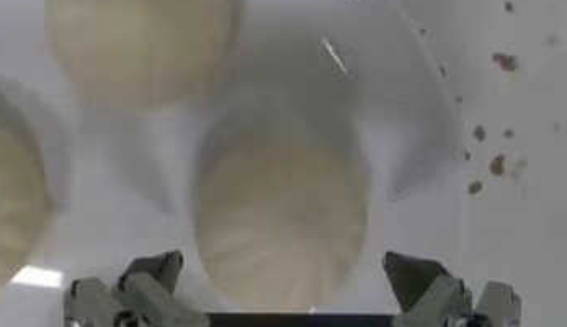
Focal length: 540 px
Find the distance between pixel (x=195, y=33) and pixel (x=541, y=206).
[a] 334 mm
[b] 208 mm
b
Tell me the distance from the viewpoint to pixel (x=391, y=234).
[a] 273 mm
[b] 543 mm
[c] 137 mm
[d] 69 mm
a
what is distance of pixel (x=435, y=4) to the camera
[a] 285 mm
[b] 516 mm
a
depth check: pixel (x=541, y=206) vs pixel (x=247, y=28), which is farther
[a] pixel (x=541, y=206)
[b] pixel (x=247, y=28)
a
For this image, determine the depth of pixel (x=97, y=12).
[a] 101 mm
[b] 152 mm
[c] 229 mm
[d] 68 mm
c
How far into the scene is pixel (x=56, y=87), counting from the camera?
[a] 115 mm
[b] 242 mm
b
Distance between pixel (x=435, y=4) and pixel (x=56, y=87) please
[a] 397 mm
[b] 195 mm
b
